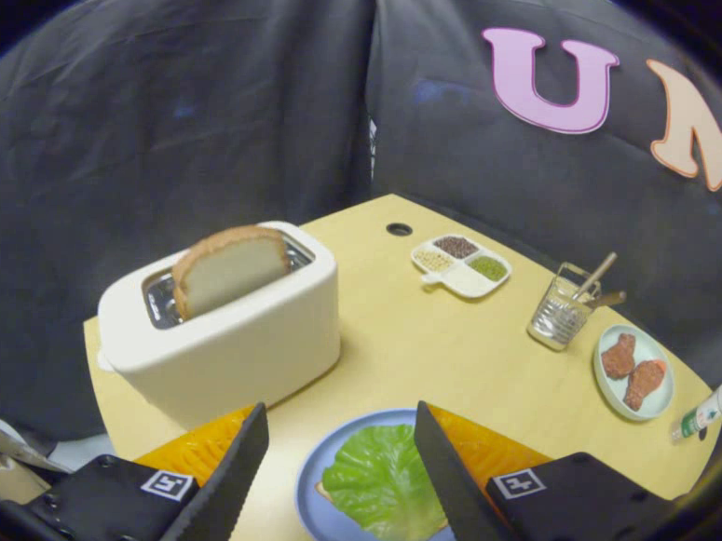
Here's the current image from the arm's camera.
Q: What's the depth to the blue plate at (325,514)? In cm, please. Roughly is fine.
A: The blue plate at (325,514) sits about 18cm away.
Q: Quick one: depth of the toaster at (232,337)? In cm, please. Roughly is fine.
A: About 20cm.
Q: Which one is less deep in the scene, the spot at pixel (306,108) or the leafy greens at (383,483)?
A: Should be the leafy greens at (383,483).
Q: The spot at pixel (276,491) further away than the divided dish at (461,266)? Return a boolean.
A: false
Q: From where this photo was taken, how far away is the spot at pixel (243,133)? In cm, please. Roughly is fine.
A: Looks like 58cm.
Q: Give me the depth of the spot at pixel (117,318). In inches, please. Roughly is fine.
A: Somewhere near 7in.
